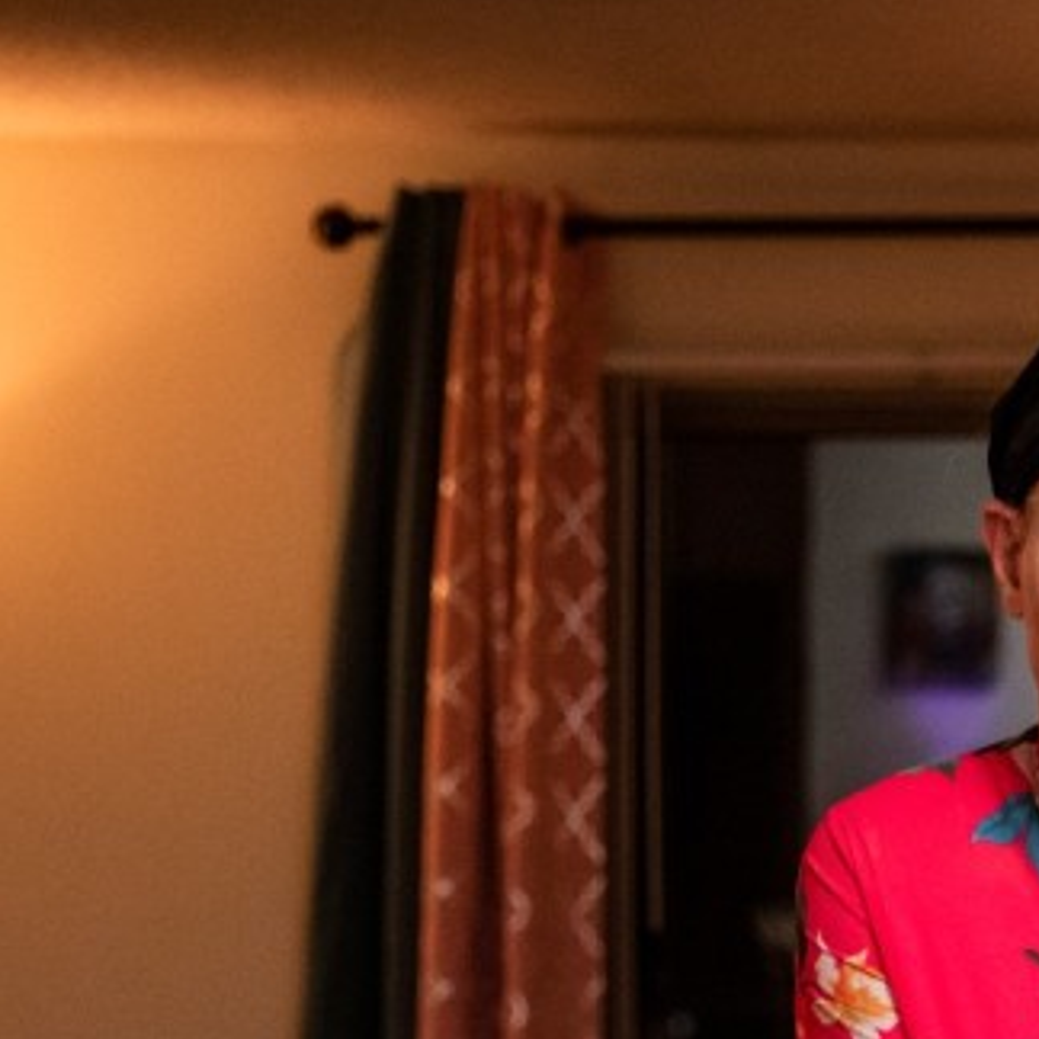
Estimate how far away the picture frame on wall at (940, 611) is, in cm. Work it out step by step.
Endpoints: (940, 547), (940, 692)
Physical size ≈ 24.4 cm
Apparent size = 692 − 547 = 145 px
Focal length ≈ 2950 px
Distance = focal length × physical size / apparent size = 2950 × 24.4 / 145 = 496.4 cm
